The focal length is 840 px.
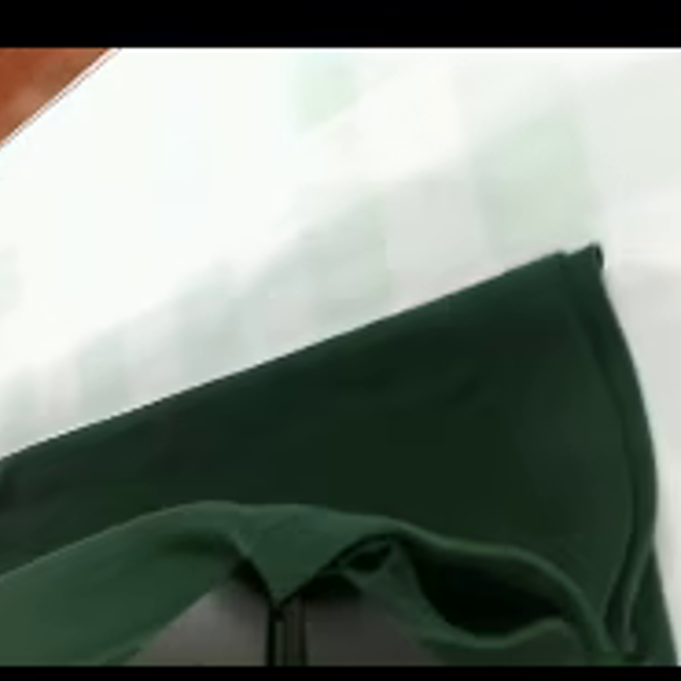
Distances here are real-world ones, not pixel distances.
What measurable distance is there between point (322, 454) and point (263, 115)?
14.9 cm

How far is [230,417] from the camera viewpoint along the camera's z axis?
0.346 meters

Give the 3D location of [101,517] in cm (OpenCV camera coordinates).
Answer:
(-10.9, 8.0, 37.3)

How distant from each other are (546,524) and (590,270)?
0.081m

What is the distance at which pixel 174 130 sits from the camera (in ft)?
1.306

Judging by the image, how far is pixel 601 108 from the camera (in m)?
0.279

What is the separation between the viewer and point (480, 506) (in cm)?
28.3

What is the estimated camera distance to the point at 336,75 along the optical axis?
0.343m

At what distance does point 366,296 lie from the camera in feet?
1.062

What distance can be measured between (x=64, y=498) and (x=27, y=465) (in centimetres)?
3.3

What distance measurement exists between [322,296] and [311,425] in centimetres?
5.2

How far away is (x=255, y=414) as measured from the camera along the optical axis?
339mm

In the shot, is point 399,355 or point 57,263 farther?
point 57,263

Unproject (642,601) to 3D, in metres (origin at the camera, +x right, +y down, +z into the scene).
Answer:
(0.089, 0.078, 0.254)

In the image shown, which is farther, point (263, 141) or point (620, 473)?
point (263, 141)

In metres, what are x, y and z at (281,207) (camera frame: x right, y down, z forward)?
(-0.025, -0.055, 0.355)

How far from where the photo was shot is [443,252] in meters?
0.307

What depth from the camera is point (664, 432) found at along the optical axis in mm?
255

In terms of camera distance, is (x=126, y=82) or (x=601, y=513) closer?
(x=601, y=513)

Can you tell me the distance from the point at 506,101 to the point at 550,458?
0.122 metres

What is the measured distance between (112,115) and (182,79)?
0.169 ft
